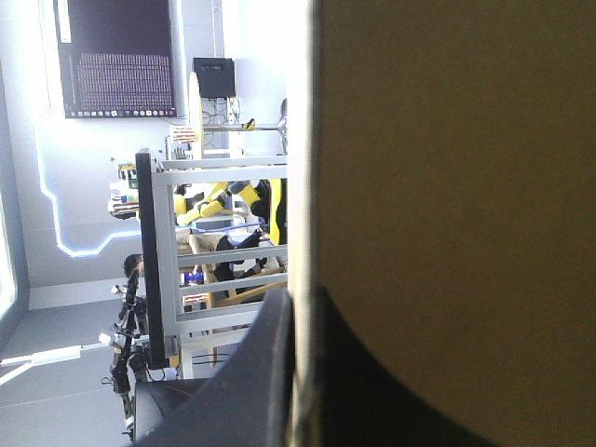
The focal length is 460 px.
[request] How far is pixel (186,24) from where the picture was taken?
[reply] approx. 5.89 meters
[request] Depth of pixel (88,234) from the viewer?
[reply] approx. 5.96 meters
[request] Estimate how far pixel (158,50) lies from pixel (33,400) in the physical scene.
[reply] approx. 4.09 meters
